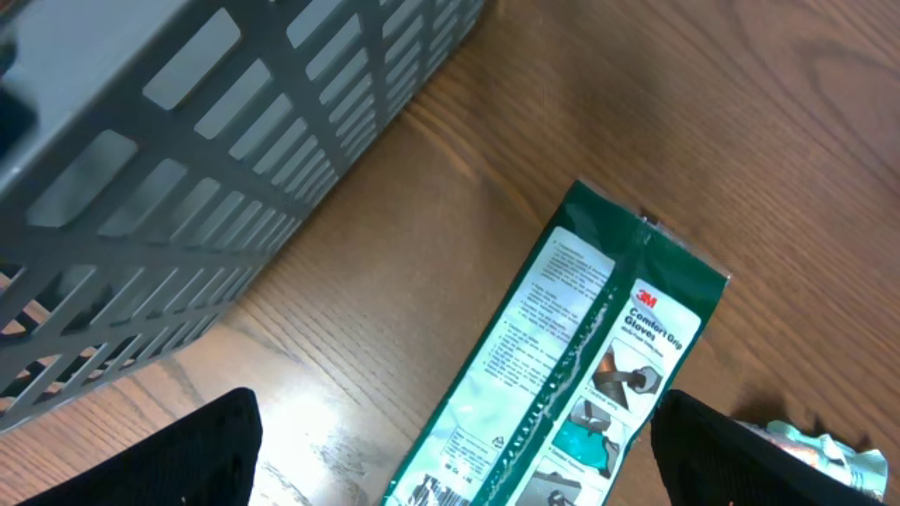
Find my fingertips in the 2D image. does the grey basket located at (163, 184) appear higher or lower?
In the 2D image, the grey basket located at (163, 184) appears higher than the fingertips.

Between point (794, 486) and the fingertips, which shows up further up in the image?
The fingertips are further up in the image.

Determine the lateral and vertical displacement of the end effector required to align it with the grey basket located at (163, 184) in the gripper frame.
It's 7.9 cm left and 3.4 cm up in the gripper's frame.

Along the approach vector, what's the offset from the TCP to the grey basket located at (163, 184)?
Around 5.0 cm to go.

